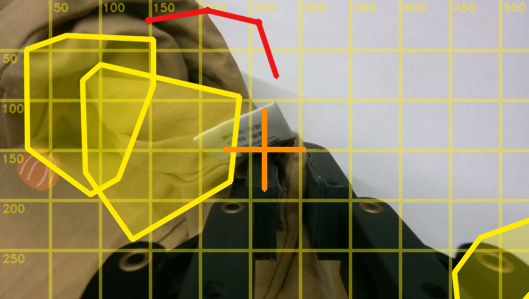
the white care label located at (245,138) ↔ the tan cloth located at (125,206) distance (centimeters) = 7
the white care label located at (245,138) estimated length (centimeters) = 3
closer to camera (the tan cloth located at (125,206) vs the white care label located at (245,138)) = white care label
